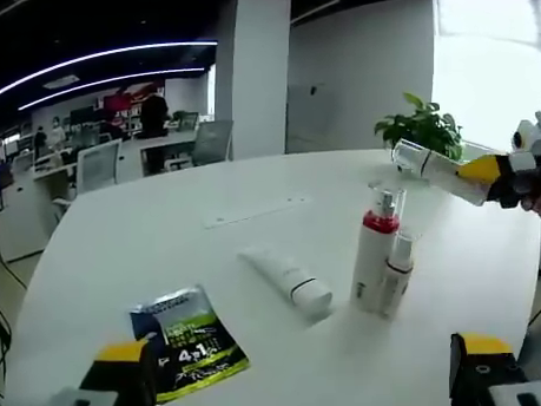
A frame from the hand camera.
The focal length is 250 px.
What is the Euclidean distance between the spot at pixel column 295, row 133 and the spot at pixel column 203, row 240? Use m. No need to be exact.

3.6 m

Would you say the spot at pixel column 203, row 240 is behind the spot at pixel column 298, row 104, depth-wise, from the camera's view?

nope

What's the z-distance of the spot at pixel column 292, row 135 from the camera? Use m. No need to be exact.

3.8 m

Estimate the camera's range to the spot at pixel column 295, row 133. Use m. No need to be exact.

3.8 m

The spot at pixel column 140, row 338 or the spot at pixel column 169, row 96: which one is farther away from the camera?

the spot at pixel column 169, row 96

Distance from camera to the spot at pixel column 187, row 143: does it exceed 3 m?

nope

